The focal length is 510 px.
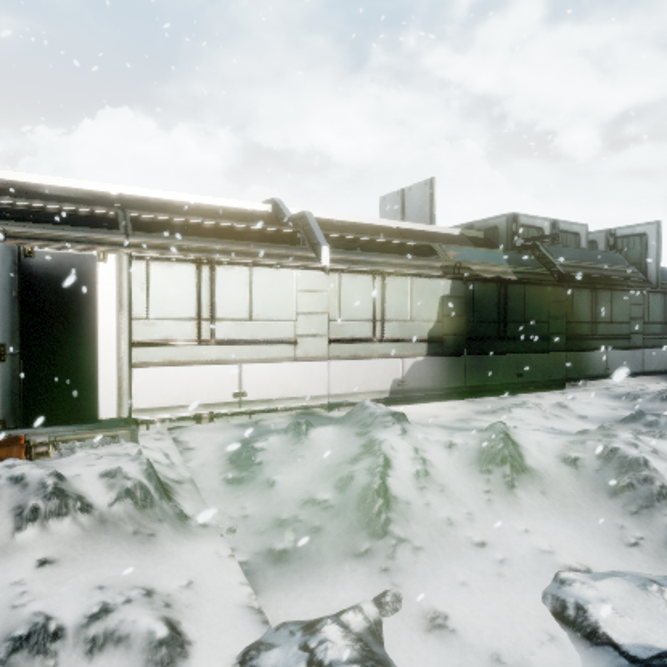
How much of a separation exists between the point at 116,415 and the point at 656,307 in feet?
50.7

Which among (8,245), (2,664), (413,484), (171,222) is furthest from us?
(171,222)

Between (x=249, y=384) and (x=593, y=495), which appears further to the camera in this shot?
(x=249, y=384)

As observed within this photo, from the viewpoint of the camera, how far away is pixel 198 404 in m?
9.08

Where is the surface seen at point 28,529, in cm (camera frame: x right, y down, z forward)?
(-278, 179, 484)

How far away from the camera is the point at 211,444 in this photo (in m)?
8.16

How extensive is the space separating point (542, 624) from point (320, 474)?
3068mm

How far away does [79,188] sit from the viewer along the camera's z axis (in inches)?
424

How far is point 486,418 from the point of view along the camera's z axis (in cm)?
973

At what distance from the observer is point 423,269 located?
11779 mm

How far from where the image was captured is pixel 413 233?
47.3ft

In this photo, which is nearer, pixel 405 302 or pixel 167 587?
pixel 167 587

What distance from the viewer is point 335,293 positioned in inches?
405

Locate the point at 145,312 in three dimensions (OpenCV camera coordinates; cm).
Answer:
(-308, -34, 864)

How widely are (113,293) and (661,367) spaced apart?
1579cm

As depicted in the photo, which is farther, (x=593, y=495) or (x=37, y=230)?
(x=37, y=230)

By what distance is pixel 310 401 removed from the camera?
10088 mm

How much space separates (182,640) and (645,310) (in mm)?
15814

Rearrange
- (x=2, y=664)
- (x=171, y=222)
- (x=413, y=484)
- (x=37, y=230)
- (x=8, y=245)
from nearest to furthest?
(x=2, y=664), (x=413, y=484), (x=8, y=245), (x=37, y=230), (x=171, y=222)

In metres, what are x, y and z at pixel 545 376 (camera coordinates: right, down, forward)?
(5.59, 1.14, 13.25)

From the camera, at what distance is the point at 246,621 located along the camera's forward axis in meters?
4.55

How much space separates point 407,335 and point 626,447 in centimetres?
493

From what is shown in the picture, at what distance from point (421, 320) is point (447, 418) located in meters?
2.47
